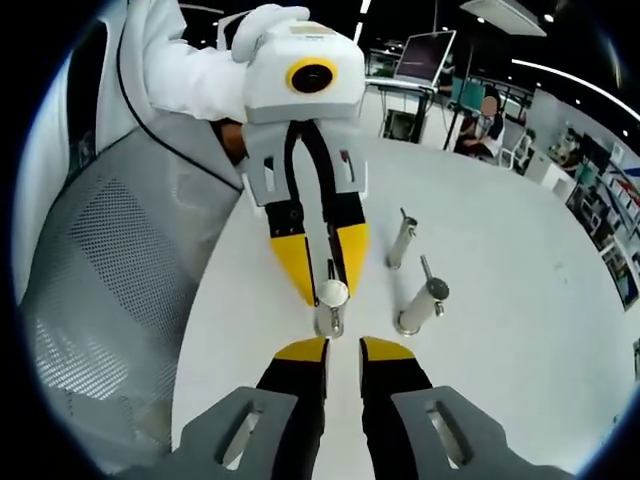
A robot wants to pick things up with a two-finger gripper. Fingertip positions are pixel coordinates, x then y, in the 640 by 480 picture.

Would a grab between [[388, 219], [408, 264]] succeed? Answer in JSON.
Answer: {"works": true}

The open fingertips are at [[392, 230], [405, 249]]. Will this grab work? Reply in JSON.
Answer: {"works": false, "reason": "too_narrow"}

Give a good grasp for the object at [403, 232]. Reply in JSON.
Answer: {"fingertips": [[384, 250], [415, 237]]}

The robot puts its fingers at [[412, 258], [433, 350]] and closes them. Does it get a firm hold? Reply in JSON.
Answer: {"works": true}

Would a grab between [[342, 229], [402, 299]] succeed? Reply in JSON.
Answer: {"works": false, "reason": "finger_hits_object"}

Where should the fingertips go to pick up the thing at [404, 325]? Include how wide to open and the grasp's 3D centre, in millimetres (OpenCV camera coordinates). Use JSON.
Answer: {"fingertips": [[395, 308], [445, 312]], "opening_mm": 45, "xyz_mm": [70, 52, 151]}

